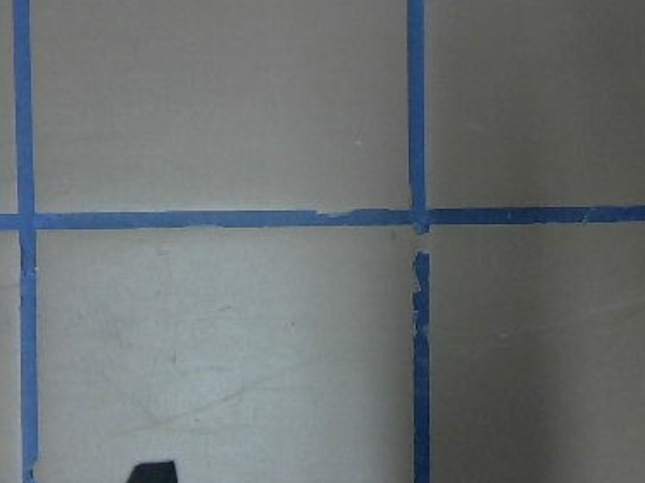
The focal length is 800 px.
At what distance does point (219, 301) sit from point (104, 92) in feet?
0.479

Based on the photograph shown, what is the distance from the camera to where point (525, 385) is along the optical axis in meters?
0.499

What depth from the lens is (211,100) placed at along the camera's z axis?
48.9 cm

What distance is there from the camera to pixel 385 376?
501 millimetres

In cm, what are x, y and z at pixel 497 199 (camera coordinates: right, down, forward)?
(10.8, -2.6, 48.9)

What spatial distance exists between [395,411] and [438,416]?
0.027 m

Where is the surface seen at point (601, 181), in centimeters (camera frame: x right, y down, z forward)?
(17.2, -3.7, 48.6)

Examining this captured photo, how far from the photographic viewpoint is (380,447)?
19.87 inches

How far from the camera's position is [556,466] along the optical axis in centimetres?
50.3

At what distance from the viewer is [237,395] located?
505 millimetres

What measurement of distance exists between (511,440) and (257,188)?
0.727 feet

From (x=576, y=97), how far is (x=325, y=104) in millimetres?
155

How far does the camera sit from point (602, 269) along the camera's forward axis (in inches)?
19.32

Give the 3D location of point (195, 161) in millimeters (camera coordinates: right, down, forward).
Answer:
(-78, -49, 492)

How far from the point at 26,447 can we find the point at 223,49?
274 mm

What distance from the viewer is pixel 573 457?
50.2 cm

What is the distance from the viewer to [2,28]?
1.602 ft

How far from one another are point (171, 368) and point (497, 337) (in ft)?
0.664
